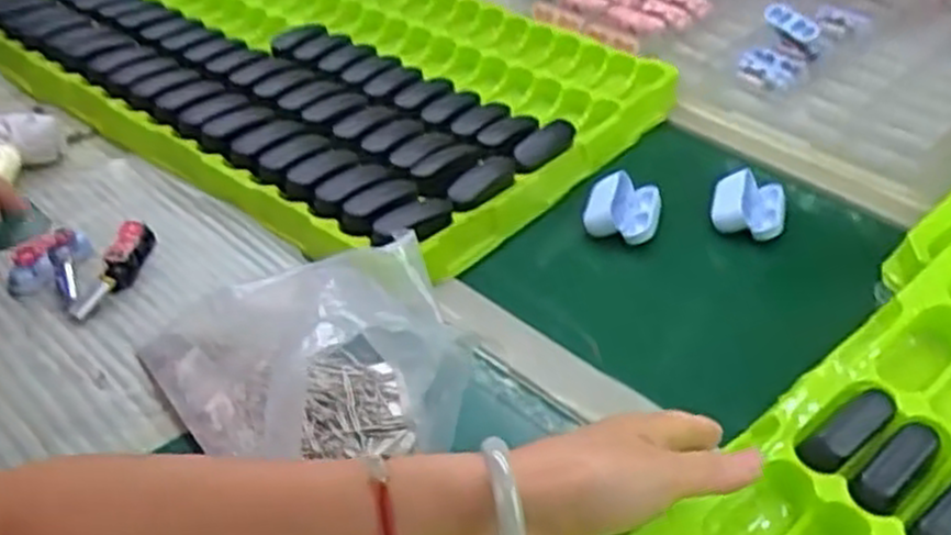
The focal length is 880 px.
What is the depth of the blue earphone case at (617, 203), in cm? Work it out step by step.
Edges: (583, 211), (661, 211)
Real size ≈ 6.0 cm
Size in pixels = 661 - 583 = 78 px
Distance = focal length × real size / size in pixels = 880 × 6.0 / 78 = 67.7 cm
